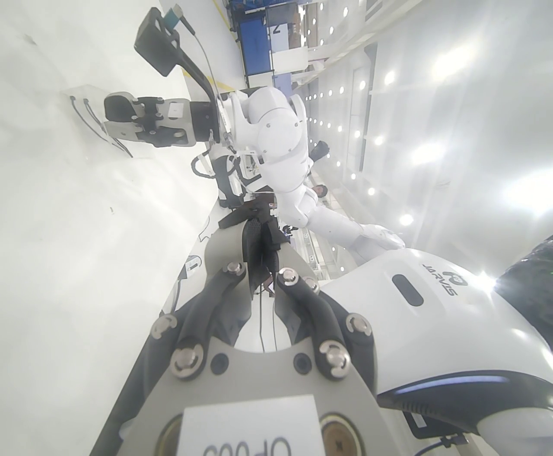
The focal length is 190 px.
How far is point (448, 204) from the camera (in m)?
3.853
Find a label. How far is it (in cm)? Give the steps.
Pixel: (249, 427)
Edge pixels: (180, 425), (319, 425)
Apparent size = 319 − 180 = 139 px
Physical size ≈ 3.5 cm
Depth = focal length × physical size ÷ apparent size = 190 × 3.5 ÷ 139 = 4.8 cm
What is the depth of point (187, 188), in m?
0.557
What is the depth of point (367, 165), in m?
5.399
